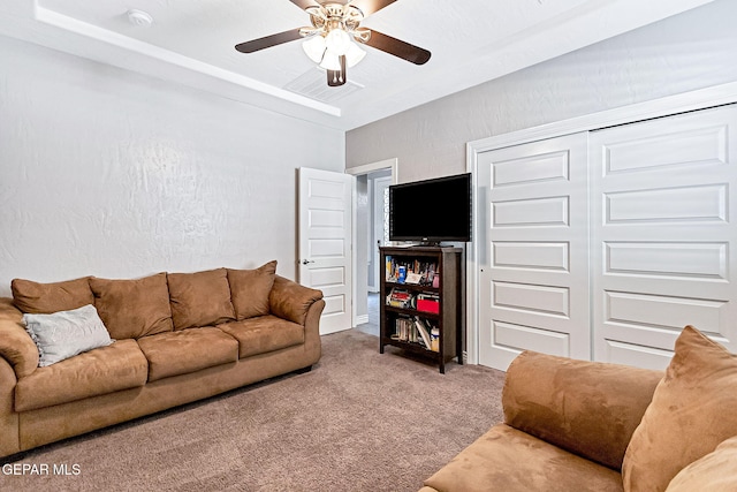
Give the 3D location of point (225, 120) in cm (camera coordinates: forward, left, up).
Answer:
(386, 152, 133)

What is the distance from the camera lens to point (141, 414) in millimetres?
2363

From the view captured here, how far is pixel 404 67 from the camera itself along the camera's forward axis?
3.33 metres

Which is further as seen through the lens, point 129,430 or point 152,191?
point 152,191

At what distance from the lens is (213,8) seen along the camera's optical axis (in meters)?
2.47

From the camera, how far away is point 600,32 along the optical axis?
261 centimetres

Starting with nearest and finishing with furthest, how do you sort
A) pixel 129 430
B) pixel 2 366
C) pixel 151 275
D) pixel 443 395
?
pixel 2 366, pixel 129 430, pixel 443 395, pixel 151 275

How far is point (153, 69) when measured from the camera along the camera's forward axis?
127 inches

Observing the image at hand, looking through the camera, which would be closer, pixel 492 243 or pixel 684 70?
pixel 684 70

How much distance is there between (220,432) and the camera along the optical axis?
227 cm

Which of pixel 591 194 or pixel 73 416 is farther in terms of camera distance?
pixel 591 194

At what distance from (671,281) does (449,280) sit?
63.2 inches

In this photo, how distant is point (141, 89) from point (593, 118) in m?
3.85

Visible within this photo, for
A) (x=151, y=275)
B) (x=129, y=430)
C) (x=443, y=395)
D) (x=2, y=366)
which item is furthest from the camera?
(x=151, y=275)

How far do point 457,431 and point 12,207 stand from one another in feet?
11.8

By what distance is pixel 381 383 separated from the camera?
303 centimetres

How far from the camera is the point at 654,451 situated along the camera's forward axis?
941 mm

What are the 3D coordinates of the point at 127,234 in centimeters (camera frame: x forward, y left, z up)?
(326, 217, 10)

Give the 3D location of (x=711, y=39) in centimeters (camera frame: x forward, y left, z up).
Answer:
(230, -217, 131)

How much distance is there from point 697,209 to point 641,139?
0.58m

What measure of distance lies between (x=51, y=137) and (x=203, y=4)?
1.70 metres

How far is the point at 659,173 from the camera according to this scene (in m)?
2.48

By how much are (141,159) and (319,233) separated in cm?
198
